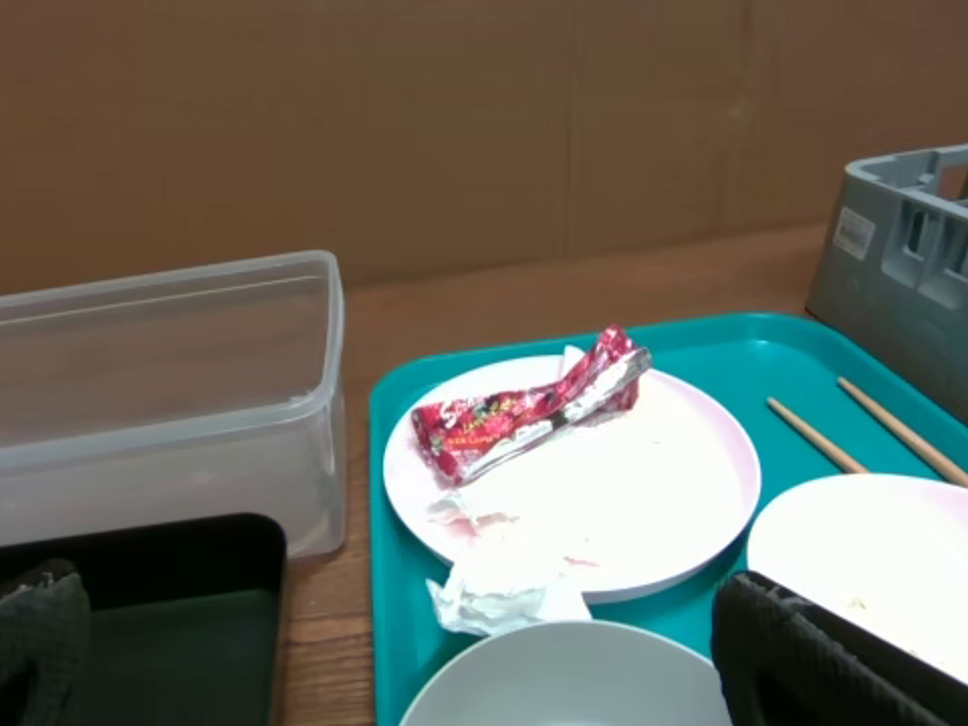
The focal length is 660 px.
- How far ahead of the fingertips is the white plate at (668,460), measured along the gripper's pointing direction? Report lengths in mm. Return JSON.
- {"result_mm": 217}
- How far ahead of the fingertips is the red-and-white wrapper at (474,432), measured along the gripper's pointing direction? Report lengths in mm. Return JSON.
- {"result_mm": 228}
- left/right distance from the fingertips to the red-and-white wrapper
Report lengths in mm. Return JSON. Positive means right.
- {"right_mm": 39}
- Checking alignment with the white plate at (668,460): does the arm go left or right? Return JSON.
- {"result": "right"}
